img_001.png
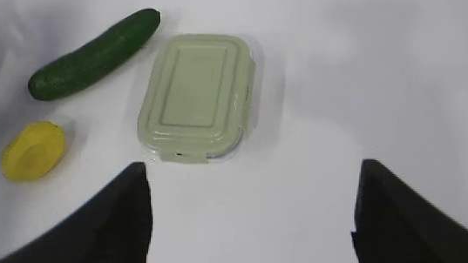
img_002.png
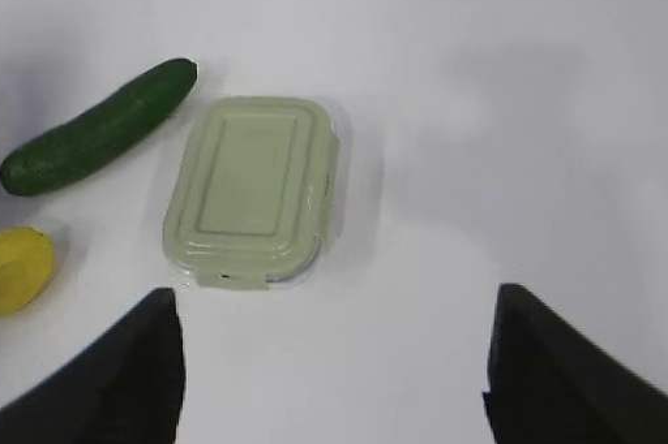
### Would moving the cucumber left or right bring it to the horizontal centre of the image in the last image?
Right.

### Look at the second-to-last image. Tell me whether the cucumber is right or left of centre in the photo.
Left.

